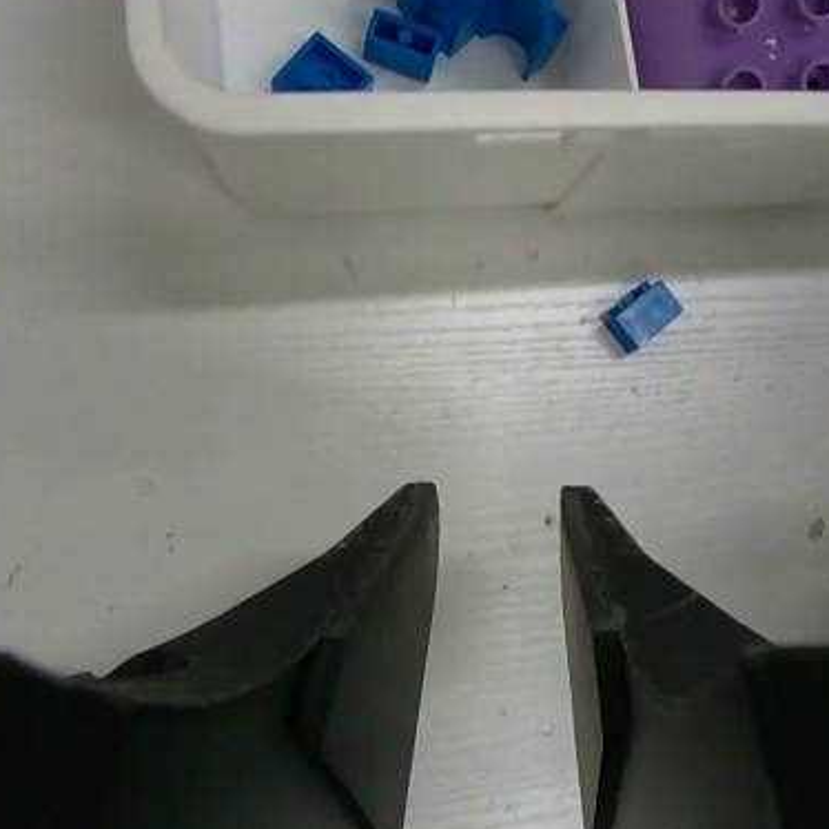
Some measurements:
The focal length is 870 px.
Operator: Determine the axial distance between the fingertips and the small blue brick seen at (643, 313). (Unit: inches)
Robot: 2.6
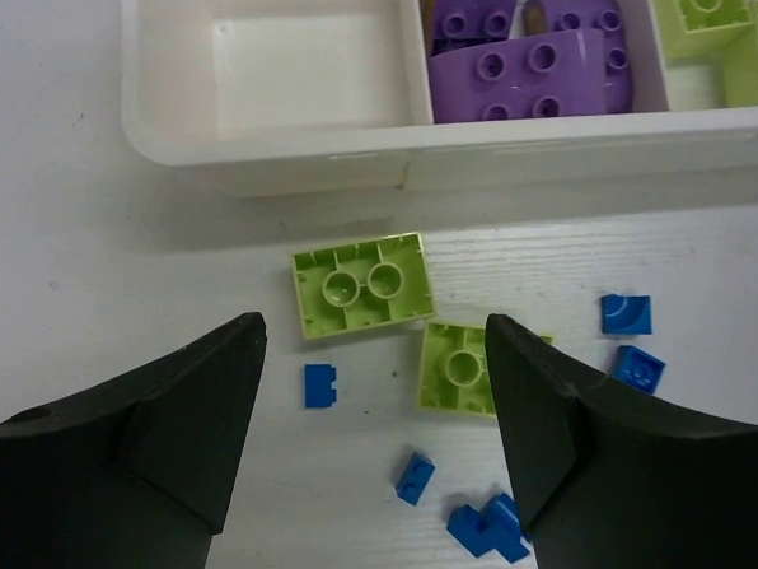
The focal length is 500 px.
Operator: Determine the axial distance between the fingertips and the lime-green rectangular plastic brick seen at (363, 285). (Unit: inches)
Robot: 1.0
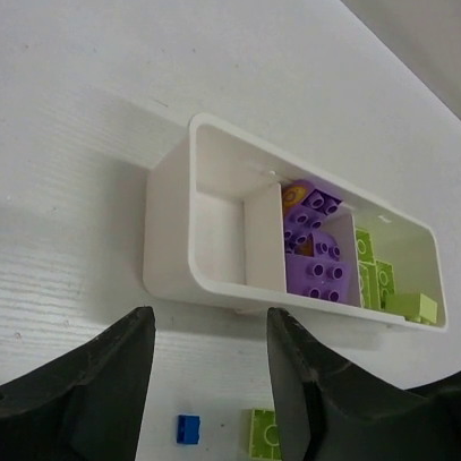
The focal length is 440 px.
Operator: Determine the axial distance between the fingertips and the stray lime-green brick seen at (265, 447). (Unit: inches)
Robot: 0.2
